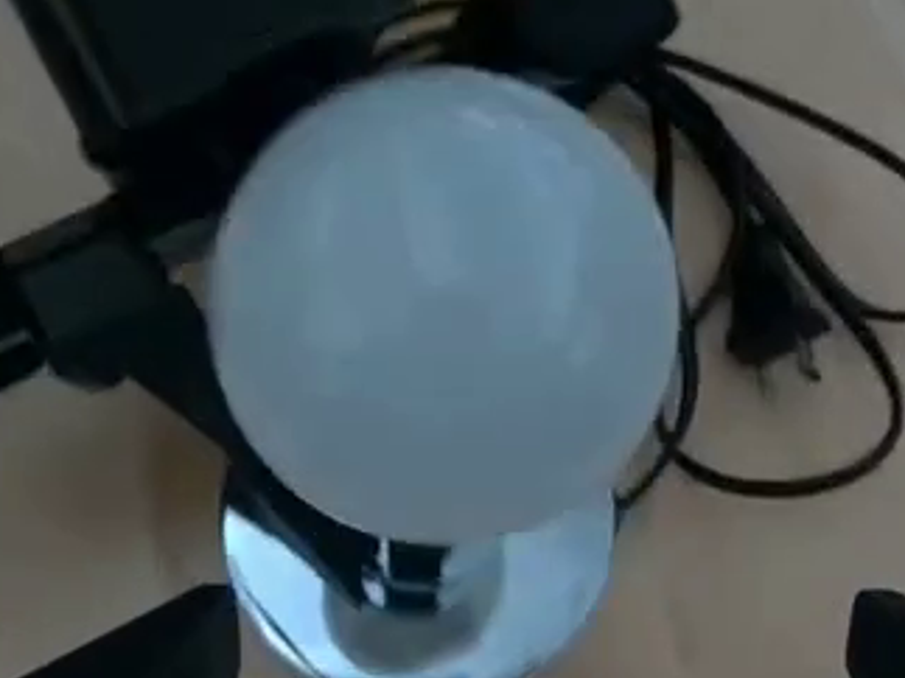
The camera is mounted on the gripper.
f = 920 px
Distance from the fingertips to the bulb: 4.0 cm.
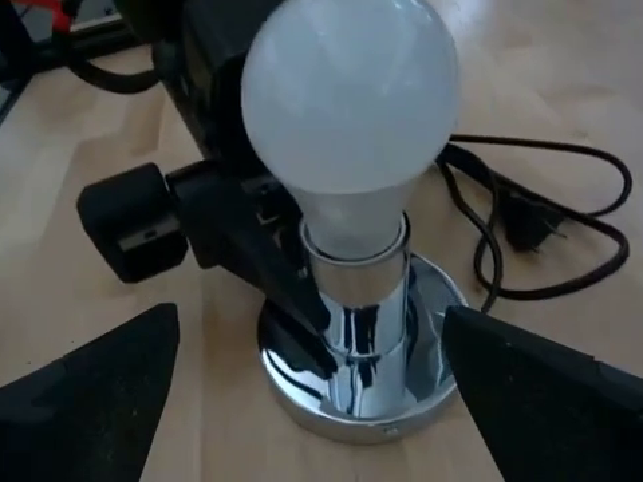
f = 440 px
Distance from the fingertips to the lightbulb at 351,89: 5.8 cm.
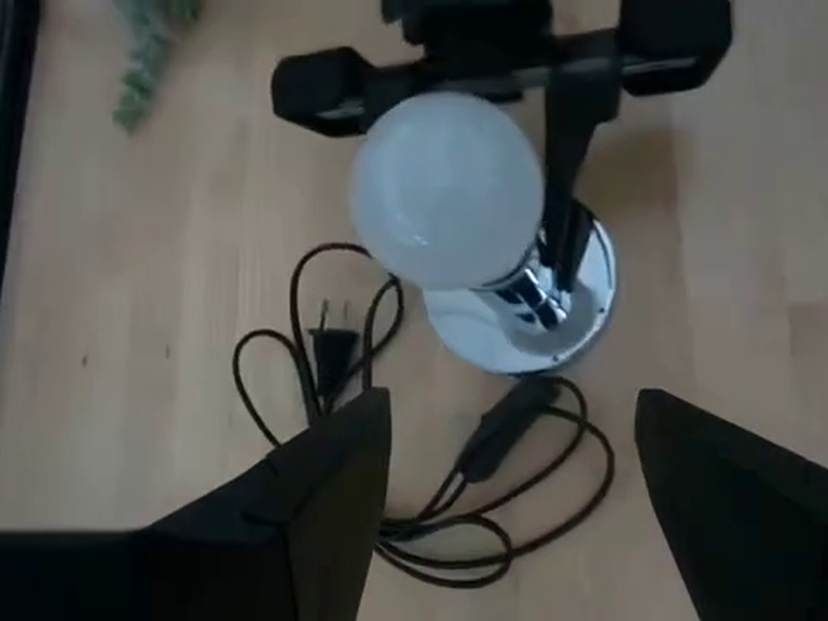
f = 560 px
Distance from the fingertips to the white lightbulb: 7.8 cm.
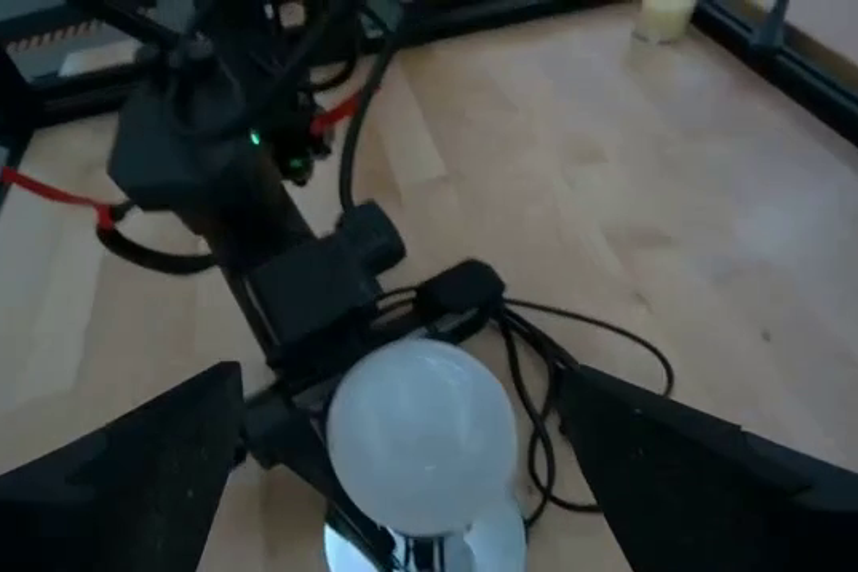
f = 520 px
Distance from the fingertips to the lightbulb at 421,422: 5.3 cm.
